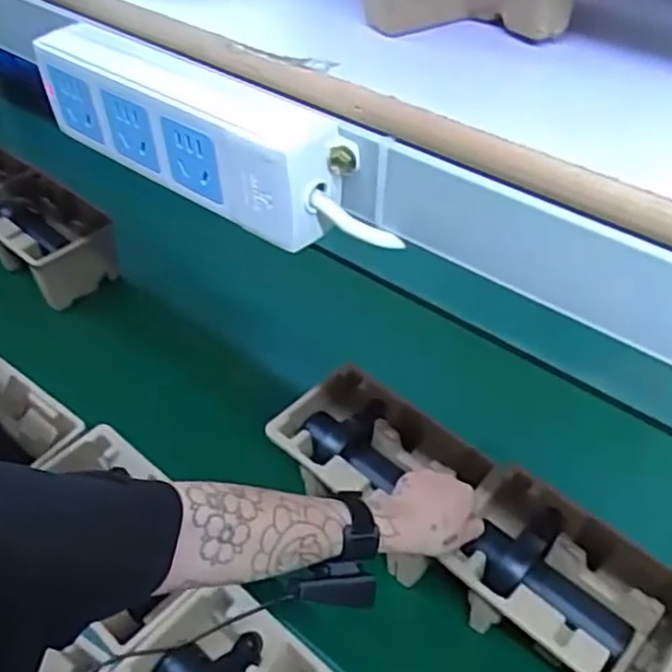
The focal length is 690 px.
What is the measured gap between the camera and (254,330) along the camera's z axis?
142.1 centimetres

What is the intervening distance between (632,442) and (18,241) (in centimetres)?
93.7

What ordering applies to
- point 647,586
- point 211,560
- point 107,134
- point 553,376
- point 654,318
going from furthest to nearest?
point 553,376
point 647,586
point 211,560
point 107,134
point 654,318

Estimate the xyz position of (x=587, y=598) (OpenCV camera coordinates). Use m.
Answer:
(0.245, 0.256, 0.673)

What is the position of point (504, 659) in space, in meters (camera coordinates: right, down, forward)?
(0.176, 0.337, 0.719)

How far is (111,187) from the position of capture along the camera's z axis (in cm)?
149.5

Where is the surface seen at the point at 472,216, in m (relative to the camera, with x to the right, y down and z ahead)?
(0.051, -0.045, 0.257)

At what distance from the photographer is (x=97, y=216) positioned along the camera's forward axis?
3.484 ft

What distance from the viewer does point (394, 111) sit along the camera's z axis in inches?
9.95

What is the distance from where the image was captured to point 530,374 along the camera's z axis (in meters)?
1.032

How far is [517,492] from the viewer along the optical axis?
72.0cm

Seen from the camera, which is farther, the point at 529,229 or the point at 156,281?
the point at 156,281

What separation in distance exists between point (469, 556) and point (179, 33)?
1.788 ft

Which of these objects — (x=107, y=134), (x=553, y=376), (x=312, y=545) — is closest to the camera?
(x=107, y=134)

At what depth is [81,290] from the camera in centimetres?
106.7

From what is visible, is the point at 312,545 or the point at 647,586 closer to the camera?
the point at 312,545

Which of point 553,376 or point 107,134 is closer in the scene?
point 107,134

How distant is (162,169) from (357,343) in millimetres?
991

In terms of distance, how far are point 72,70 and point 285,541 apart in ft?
1.165

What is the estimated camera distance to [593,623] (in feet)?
2.100

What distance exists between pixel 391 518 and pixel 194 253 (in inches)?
37.41

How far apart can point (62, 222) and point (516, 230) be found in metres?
0.989

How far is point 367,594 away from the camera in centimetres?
60.0
